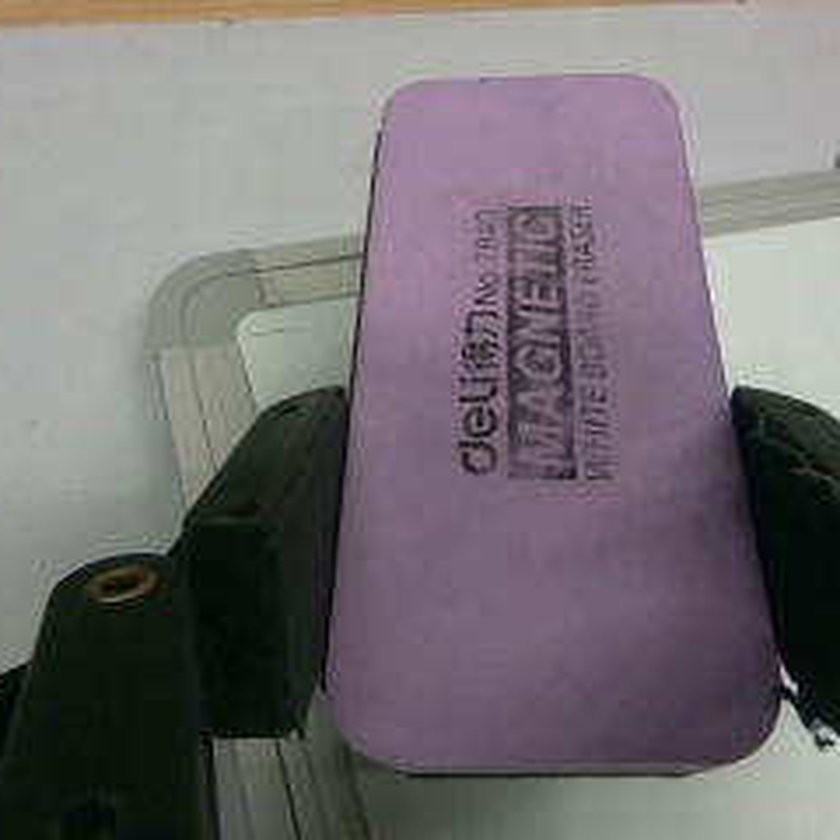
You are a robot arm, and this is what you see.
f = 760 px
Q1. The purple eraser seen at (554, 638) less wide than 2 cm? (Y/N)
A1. N

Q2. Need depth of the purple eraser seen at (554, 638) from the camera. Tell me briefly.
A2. Somewhere near 8.1 cm.

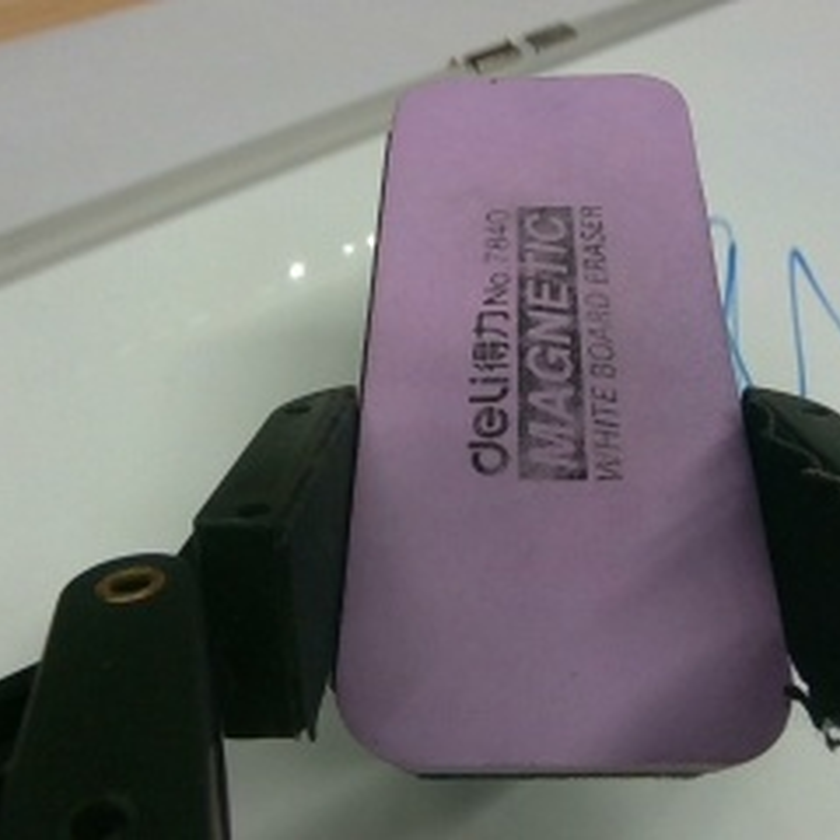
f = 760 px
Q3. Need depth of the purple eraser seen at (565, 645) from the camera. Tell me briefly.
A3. Somewhere near 8.2 cm.

